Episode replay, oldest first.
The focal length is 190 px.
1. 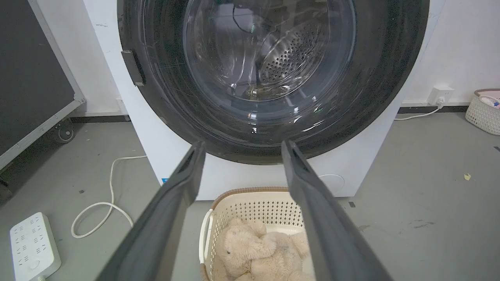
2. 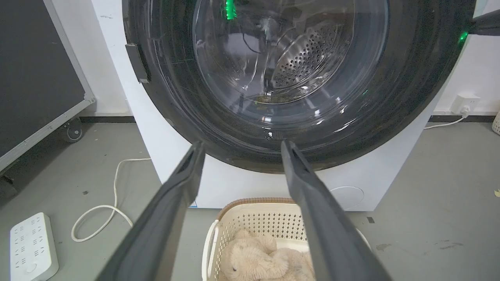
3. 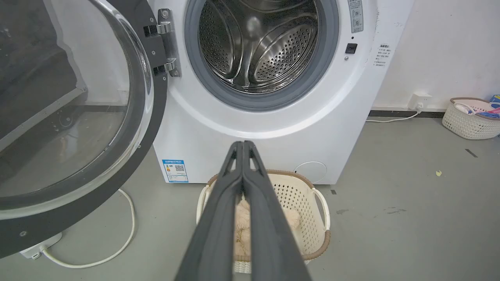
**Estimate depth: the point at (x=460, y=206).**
About 25.2 inches.

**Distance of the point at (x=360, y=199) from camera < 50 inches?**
Yes.

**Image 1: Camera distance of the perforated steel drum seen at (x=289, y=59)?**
About 15.6 inches.

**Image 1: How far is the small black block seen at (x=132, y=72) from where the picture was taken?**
About 12.7 inches.

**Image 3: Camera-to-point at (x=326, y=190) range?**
About 27.5 inches.

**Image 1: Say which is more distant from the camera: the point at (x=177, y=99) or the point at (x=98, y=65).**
The point at (x=98, y=65).

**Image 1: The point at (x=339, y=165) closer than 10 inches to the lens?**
No.

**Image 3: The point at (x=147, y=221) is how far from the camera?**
About 23.0 inches.

